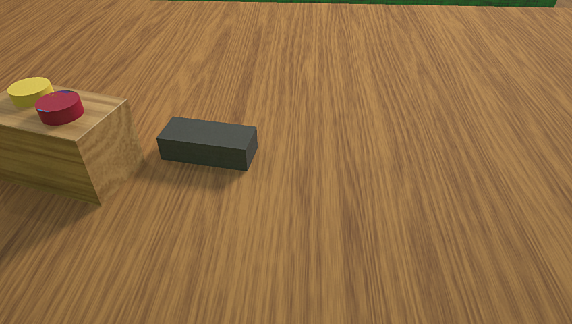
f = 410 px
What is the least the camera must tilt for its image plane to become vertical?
approx. 39 degrees
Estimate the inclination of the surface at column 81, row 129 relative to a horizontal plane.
approx. 1 degree
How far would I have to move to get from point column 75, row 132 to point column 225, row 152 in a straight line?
approx. 10.4 cm
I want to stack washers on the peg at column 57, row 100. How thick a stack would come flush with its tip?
approx. 1.1 cm
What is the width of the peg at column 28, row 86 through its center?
approx. 2.7 cm
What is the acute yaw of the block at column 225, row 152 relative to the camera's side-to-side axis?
approx. 12 degrees
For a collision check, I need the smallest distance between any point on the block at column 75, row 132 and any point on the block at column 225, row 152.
approx. 1.3 cm
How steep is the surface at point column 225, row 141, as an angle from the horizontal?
approx. 0 degrees
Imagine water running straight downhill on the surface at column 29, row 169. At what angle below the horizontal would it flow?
approx. 90 degrees
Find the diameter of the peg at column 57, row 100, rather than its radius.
approx. 2.7 cm
